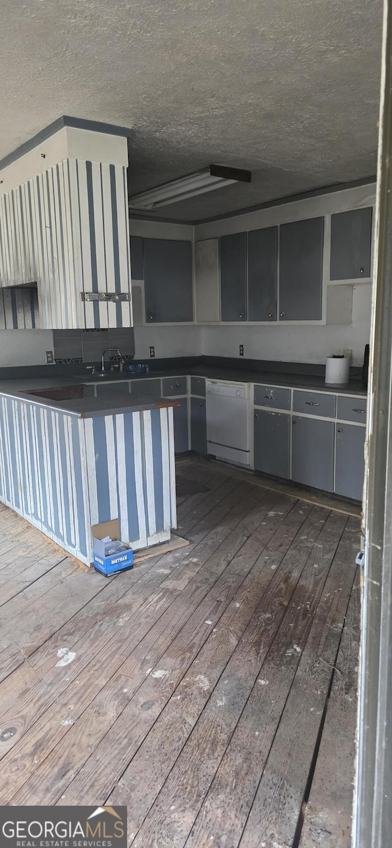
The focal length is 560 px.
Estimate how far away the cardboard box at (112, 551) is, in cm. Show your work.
Opposite edges: (113, 519), (112, 575)
Actual span ≈ 32.9 cm
Span in pixels = √((113 - 112)² + (575 - 519)²) = 56 px
Distance = focal length × actual span / span in pixels = 560 × 32.9 / 56 = 329.0 cm
